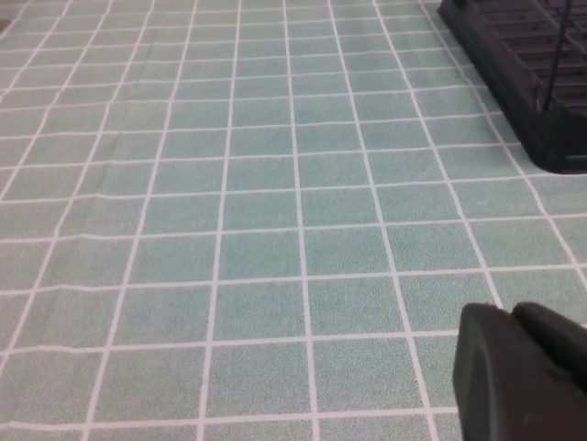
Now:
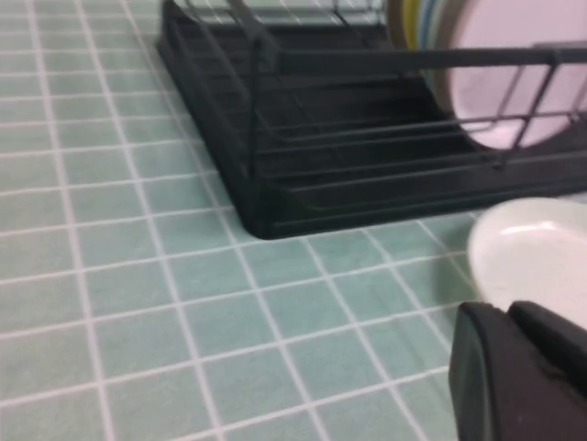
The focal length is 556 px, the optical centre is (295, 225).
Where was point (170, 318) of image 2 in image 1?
[457, 231]
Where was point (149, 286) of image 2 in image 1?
[435, 203]
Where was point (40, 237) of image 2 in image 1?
[338, 159]
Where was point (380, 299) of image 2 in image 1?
out of view
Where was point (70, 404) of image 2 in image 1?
[368, 285]
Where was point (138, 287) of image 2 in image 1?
[425, 203]
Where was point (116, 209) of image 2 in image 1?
[403, 141]
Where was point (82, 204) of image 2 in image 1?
[372, 136]
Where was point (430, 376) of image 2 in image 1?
out of view
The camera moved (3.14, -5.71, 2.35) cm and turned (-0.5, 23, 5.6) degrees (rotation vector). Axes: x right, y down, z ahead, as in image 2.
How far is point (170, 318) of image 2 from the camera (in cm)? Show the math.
In image 1: (457, 231)
Lens distortion: small
Without the rotation = (457, 231) rotated by (0.5, -23, -5.6) degrees = (229, 221)
Disparity in y = 221 − 318 = -97 px
Pixels from centre = 221 − 225 = -4 px
Depth = (focal length × move down − pixels from centre × move ahead) / disparity = (556 × (-5.71) − (-4) × 2.35) / (-97) = (-3174.76 − (-9.4)) / (-97) = -3165.36 / (-97) = 32.6 cm
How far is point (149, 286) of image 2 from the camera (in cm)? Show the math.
In image 1: (435, 203)
Lens distortion: small
Without the rotation = (435, 203) rotated by (0.5, -23, -5.6) degrees = (206, 196)
Disparity in y = 196 − 286 = -90 px
Pixels from centre = 196 − 225 = -29 px
Depth = (focal length × move down − pixels from centre × move ahead) / disparity = (556 × (-5.71) − (-29) × 2.35) / (-90) = (-3174.76 − (-68.15)) / (-90) = -3106.61 / (-90) = 34.5 cm
